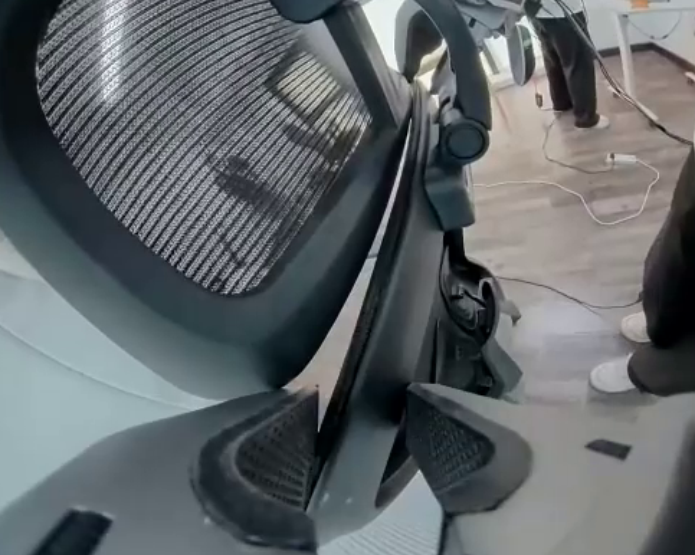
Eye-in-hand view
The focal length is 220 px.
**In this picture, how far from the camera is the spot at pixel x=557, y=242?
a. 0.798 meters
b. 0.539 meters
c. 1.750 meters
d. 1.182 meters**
a.

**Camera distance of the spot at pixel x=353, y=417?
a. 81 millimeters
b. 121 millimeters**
a.

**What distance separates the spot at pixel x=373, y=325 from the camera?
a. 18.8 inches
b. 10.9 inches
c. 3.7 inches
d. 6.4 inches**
c.

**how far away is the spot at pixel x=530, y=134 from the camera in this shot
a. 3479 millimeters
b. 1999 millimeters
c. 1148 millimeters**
c.

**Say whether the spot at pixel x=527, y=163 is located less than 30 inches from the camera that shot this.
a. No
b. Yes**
a.

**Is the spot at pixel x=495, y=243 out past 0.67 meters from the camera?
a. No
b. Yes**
b.

